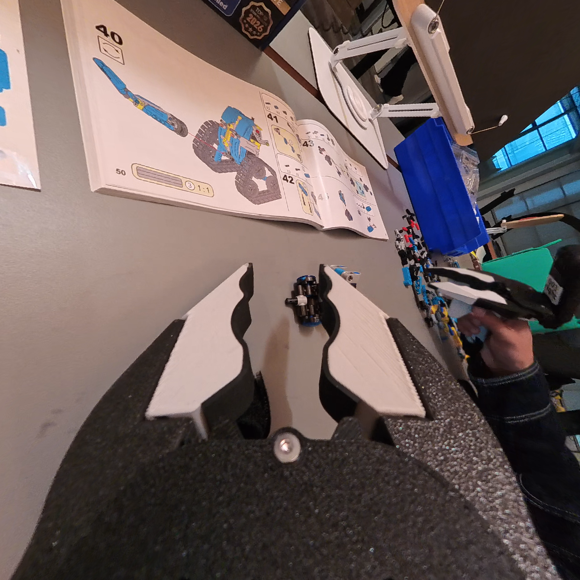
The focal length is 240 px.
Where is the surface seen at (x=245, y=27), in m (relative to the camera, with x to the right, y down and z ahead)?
(-0.043, -0.254, 0.236)

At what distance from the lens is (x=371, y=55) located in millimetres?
1853

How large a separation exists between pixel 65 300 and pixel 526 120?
2.261 feet

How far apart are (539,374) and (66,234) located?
539 millimetres

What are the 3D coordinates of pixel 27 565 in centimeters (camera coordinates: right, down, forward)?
(-4.3, 4.5, 4.0)

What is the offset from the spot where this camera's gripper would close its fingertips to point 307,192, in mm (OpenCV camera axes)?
(16, -78, 77)

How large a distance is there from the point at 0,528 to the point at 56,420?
29 mm

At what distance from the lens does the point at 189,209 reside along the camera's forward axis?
5.91 inches

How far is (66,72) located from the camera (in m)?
0.12

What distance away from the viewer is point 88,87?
125 mm

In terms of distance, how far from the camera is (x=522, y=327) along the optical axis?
1.166 ft

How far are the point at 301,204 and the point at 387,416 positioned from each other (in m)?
0.19

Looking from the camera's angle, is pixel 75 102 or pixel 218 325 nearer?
pixel 218 325

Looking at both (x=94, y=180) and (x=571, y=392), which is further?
(x=571, y=392)

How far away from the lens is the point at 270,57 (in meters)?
0.27

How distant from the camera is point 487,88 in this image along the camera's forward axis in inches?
13.91

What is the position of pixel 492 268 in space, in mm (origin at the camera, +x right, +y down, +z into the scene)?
(1043, -111, 1255)

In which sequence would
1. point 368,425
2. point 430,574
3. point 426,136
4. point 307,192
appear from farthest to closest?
point 426,136 → point 307,192 → point 368,425 → point 430,574

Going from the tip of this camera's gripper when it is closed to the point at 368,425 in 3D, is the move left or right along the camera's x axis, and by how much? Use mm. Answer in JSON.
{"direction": "right", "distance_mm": 21}

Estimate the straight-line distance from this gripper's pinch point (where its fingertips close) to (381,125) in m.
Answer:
0.57

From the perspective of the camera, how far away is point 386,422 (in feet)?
0.20

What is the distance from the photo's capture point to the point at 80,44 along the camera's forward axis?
0.13 metres

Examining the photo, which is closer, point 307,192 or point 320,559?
point 320,559

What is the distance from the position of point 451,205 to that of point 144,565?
2.081 ft

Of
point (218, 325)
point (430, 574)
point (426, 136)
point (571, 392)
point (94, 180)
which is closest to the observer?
point (430, 574)

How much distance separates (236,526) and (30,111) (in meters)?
0.17

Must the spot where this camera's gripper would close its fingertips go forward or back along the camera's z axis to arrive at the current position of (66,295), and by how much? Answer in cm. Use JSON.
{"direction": "back", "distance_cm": 5.3}
